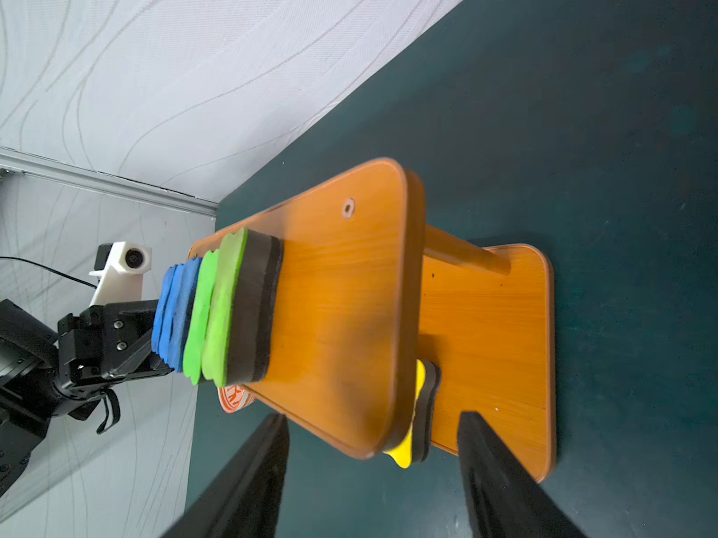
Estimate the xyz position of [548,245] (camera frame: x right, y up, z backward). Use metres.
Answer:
(0.126, 0.014, -0.200)

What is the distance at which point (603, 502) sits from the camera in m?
0.162

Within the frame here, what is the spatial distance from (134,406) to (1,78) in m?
0.574

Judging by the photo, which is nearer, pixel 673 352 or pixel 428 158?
pixel 673 352

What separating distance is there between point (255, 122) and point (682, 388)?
554mm

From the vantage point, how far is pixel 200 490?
0.587 meters

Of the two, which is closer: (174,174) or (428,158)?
(428,158)

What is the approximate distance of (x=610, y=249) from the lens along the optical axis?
0.176 meters

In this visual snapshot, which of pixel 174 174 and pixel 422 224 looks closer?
pixel 422 224

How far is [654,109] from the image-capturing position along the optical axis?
6.75 inches

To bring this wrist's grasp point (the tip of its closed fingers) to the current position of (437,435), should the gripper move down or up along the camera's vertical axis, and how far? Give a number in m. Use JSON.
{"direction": "down", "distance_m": 0.065}

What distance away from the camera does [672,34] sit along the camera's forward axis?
170 mm

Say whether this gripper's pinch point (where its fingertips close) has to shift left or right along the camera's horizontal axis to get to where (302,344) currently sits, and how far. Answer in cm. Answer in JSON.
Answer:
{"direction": "left", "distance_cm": 2.7}

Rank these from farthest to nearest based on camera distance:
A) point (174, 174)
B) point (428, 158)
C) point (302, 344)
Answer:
1. point (174, 174)
2. point (428, 158)
3. point (302, 344)

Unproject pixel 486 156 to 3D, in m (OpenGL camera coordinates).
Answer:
(0.103, 0.085, -0.244)

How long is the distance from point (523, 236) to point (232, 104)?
1.476 feet

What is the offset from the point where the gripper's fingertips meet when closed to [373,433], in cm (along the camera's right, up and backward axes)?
(-0.1, 0.6, 0.9)

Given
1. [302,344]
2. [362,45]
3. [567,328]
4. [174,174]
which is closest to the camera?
[302,344]

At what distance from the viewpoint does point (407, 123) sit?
317 millimetres

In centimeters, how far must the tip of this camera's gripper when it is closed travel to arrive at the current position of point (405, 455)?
15.0

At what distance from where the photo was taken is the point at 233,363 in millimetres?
133

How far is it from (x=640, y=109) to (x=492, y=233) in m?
0.105

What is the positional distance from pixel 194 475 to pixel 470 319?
67.7 centimetres

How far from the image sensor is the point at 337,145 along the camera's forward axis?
409mm

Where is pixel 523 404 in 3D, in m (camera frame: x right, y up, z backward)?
(0.101, -0.078, -0.186)

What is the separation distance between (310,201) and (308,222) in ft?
0.033

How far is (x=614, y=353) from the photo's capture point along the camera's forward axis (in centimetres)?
16.8
